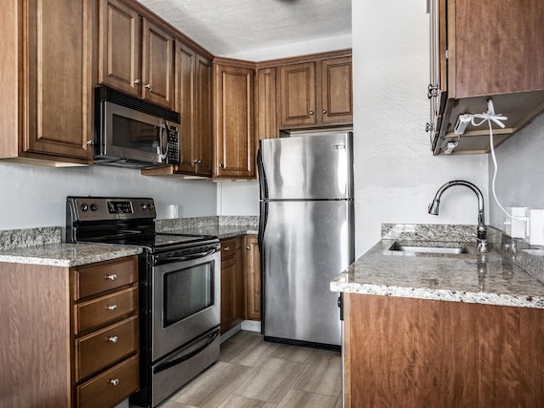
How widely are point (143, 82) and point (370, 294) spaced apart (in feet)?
6.75

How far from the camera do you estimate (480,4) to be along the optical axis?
960 millimetres

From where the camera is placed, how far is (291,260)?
2950 mm

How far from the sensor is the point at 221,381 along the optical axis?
7.87 ft

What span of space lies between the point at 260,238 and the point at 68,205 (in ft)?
4.60

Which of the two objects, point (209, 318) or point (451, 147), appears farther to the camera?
point (209, 318)

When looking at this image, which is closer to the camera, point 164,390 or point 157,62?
point 164,390

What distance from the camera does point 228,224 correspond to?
151 inches

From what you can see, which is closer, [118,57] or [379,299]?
[379,299]

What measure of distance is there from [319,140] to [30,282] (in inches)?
79.4

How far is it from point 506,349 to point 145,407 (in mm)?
1849

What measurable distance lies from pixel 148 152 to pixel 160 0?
3.65 ft

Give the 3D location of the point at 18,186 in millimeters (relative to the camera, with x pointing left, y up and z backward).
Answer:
(1328, 90, -2003)

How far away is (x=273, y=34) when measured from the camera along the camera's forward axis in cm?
333

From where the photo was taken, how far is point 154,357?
2.06 meters

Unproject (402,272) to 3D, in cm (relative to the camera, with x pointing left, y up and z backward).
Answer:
(-41, -22, -122)

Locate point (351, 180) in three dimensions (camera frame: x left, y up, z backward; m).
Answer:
(-0.58, 0.18, -2.81)

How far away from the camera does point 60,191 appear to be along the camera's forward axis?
2.22 metres

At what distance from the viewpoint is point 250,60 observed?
369cm

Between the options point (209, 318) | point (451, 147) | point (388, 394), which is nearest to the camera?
point (388, 394)

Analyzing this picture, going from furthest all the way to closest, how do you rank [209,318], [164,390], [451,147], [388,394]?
[209,318] > [164,390] > [451,147] > [388,394]

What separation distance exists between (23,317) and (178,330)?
31.7 inches

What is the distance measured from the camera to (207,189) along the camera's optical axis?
146 inches
